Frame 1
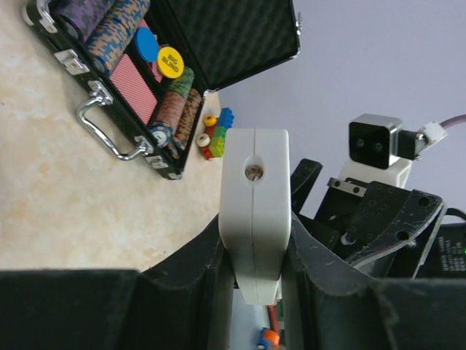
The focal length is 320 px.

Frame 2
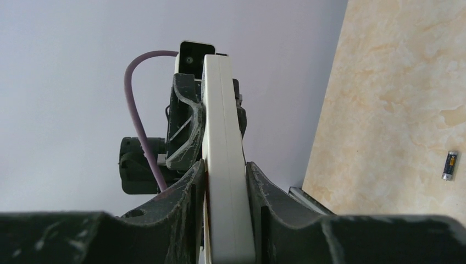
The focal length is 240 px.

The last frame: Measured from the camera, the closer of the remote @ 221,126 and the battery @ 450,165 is the remote.
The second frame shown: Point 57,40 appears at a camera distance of 53.2 cm.
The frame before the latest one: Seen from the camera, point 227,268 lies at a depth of 10.8 cm.
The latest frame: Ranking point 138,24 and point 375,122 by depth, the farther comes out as point 138,24.
